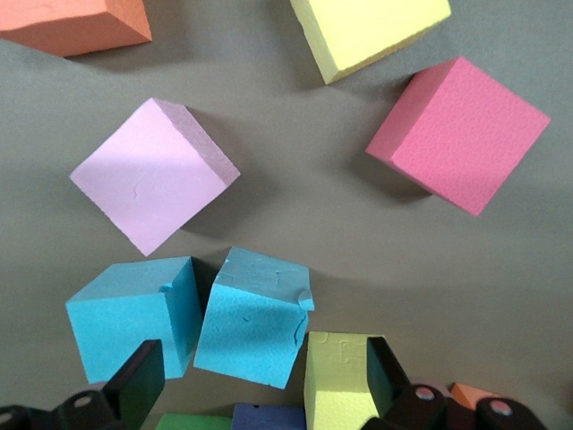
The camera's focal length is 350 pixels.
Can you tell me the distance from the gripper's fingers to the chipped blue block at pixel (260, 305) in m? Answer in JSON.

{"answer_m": 0.038}

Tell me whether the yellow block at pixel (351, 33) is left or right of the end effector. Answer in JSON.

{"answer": "right"}

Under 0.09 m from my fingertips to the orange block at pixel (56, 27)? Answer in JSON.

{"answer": false}

